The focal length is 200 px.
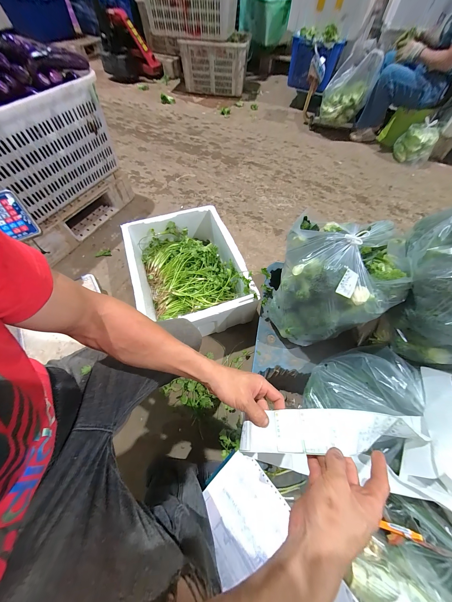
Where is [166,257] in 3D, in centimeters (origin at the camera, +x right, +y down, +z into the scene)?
(-27.5, -19.9, 91.3)

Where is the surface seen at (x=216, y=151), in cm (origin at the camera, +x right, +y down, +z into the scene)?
(-7.4, -114.6, 151.4)

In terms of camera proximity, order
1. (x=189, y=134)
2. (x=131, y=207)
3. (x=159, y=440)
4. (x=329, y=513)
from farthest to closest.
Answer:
(x=189, y=134) > (x=131, y=207) > (x=159, y=440) > (x=329, y=513)

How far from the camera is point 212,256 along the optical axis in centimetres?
81.6

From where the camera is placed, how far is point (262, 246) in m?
1.068

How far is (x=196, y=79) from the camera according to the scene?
191.6 centimetres

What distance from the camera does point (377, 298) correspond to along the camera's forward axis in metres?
0.479

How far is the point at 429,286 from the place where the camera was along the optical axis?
0.424 meters

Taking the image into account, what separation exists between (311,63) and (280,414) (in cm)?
228.1

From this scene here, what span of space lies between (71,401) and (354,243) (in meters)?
0.700

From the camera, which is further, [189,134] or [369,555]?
[189,134]

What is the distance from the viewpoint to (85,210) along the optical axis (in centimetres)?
103.0

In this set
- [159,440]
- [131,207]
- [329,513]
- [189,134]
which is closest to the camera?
[329,513]

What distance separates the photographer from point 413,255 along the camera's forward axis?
45.6 cm

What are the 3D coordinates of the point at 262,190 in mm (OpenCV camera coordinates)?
(238, -719, 1288)

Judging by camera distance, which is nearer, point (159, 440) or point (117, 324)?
point (117, 324)

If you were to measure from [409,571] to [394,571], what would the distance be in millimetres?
46

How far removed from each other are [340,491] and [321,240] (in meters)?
0.507

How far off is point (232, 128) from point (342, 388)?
1972mm

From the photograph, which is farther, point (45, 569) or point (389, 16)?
point (389, 16)

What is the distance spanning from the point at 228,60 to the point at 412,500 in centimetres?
283.6

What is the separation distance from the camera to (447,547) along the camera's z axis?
37.0 cm

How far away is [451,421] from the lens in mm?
368
